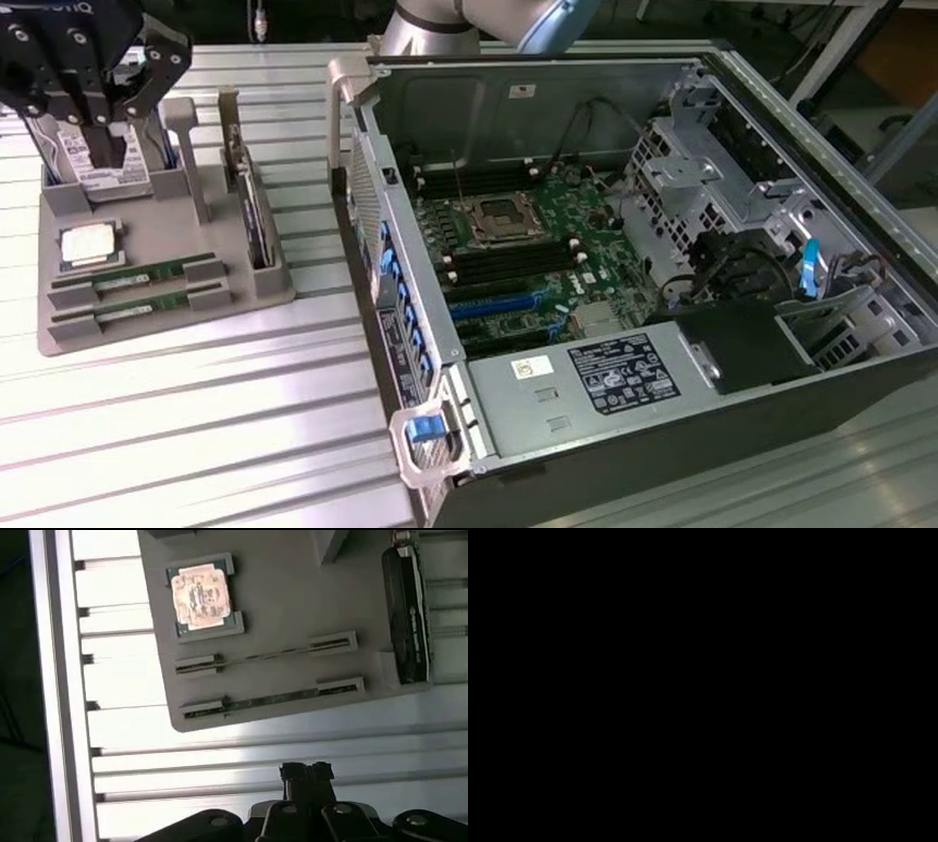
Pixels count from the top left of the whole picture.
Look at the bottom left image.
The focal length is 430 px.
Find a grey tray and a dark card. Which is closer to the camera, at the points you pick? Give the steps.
Grey tray: pixel (265, 567), depth ~ 34.8 cm
Dark card: pixel (409, 615), depth ~ 27.6 cm
Depths: 27.6 < 34.8
Closer: dark card
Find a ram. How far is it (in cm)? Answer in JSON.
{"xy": [270, 697], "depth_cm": 34.9}
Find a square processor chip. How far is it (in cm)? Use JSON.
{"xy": [202, 595], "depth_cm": 33.7}
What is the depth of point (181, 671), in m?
0.330
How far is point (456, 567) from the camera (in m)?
0.355
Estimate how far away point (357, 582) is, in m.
0.347
